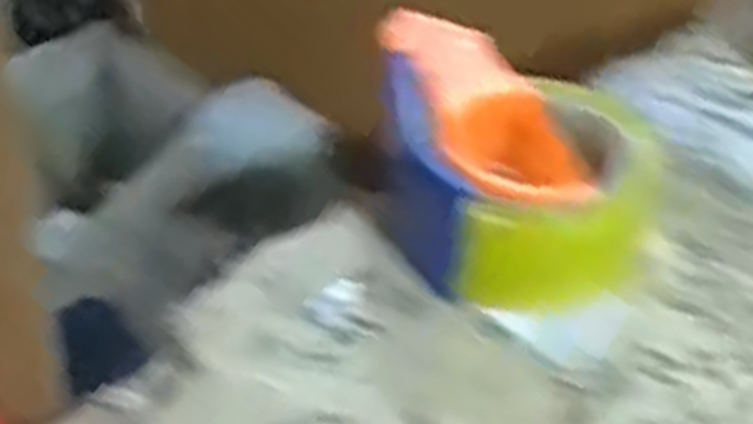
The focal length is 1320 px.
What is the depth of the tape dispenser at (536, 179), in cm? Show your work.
Edge pixels: (481, 32), (483, 310)
Physical size ≈ 12.2 cm
Size in pixels = sqrt((483 - 481)^2 + (310 - 32)^2) = 278 px
Distance = focal length * physical size / size in pixels = 1320 * 12.2 / 278 = 57.9 cm
